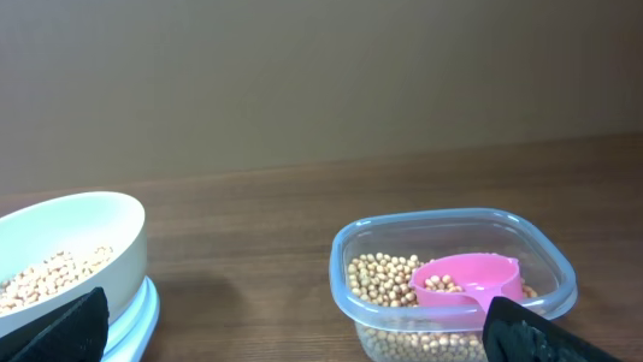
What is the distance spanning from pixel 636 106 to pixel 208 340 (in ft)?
2.216

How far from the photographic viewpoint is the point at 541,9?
53.7 centimetres

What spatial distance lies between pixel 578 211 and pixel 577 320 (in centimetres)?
17.8

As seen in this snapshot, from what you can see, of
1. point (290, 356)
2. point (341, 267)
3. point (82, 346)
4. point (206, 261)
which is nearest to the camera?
point (82, 346)

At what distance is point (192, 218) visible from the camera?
51.8 cm

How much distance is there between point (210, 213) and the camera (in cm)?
52.3

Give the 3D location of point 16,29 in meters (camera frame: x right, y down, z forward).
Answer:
(-0.440, -0.219, 0.526)

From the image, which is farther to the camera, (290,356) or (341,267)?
(290,356)

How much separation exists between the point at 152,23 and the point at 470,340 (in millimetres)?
539

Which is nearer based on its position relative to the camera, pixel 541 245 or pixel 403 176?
pixel 541 245

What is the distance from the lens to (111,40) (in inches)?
21.15

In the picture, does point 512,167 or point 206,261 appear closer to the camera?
point 206,261

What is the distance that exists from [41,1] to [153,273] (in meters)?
0.419

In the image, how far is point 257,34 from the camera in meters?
0.540

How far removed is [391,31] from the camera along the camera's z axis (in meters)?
0.544

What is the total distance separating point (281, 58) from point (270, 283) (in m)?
0.326

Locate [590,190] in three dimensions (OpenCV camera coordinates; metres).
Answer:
(0.324, 0.011, 0.489)

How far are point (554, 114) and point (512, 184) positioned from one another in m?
0.172

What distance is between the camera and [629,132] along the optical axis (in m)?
0.624

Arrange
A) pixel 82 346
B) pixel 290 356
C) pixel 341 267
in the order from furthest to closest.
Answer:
pixel 290 356
pixel 341 267
pixel 82 346

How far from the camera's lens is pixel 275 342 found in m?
0.324

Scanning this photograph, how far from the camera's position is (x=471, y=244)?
343 mm

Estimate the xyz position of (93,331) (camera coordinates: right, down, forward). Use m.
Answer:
(-0.051, 0.034, 0.085)
